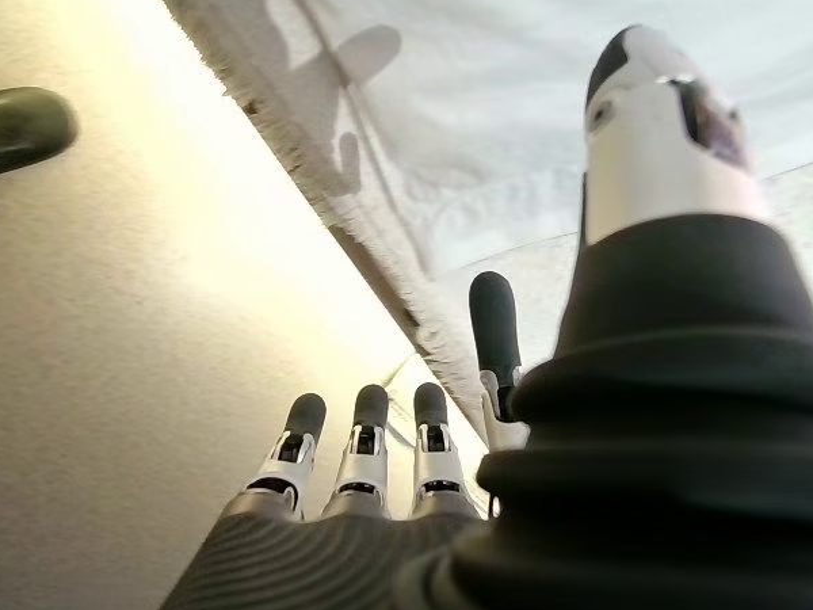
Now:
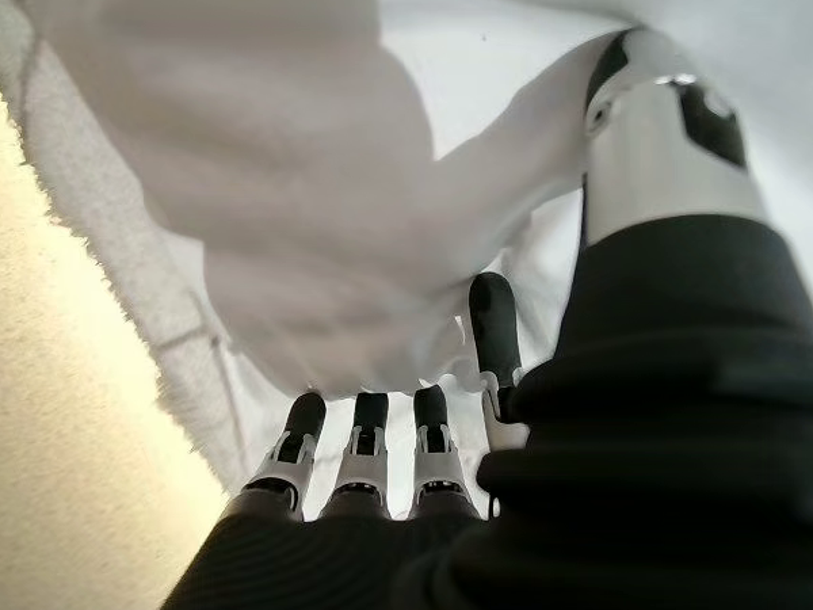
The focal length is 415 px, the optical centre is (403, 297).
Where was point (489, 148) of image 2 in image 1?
out of view
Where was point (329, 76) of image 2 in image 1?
out of view
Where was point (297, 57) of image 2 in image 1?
out of view
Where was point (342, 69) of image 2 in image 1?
out of view
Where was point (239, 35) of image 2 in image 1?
out of view
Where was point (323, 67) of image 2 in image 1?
out of view
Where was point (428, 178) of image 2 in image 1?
out of view
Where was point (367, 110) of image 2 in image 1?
out of view
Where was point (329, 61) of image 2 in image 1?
out of view
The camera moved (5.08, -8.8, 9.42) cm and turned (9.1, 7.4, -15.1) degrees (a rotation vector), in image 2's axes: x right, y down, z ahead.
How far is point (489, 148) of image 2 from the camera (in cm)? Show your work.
In image 1: out of view, so can't triangulate
Depth by eye ≈ 11.6 cm
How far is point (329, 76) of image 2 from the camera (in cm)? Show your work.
In image 1: out of view, so can't triangulate
Depth by eye ≈ 10.7 cm
